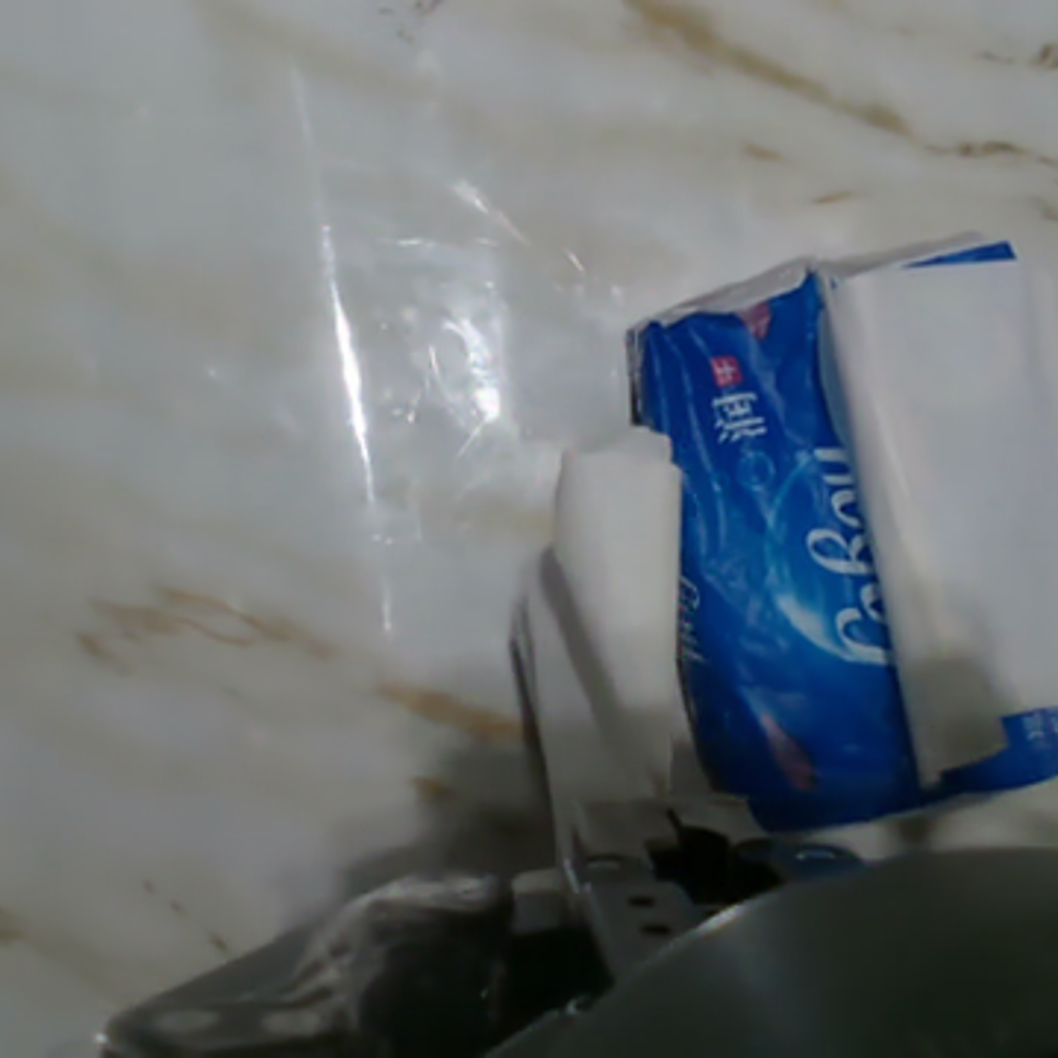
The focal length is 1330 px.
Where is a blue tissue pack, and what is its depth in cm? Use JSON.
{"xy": [789, 677], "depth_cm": 34.5}
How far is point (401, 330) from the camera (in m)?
0.389
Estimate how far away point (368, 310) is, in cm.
38.9
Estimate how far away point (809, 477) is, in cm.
34.8
